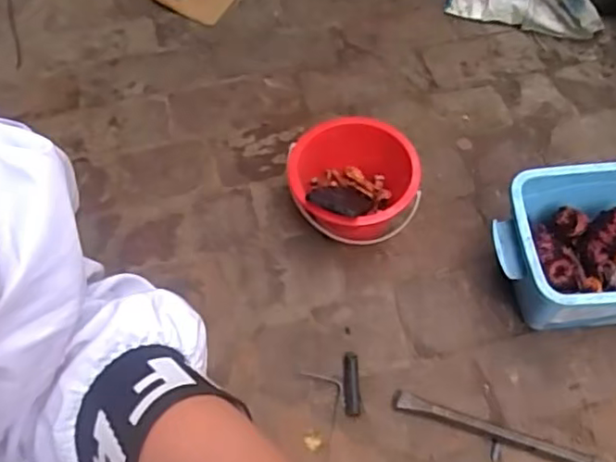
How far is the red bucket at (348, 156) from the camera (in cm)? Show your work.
Opposite edges: (286, 179), (422, 179)
True size ~ 20.4 cm
Size in the image = 422 - 286 = 136 px
Focal length ~ 620 px
Depth = focal length * true size / size in the image = 620 * 20.4 / 136 = 93.0 cm
